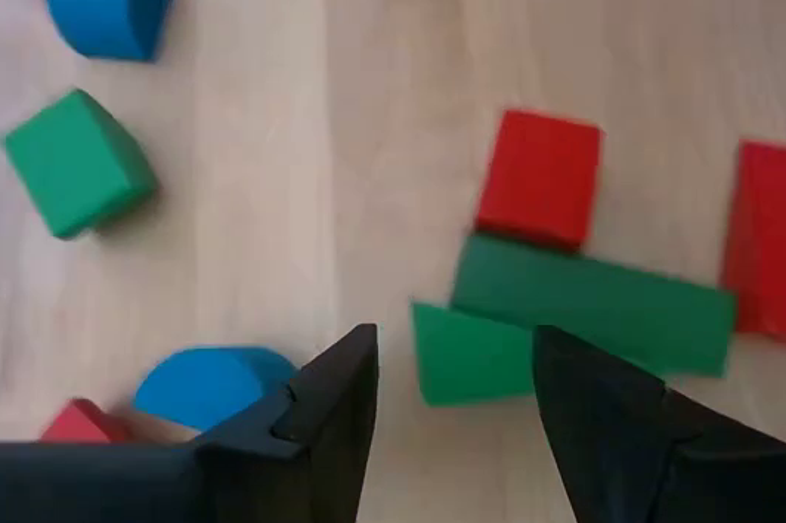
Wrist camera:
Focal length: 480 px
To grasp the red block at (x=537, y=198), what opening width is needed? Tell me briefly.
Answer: roughly 1.1 in
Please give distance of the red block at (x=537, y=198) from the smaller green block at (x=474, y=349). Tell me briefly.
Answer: Best guess: 1.7 in.
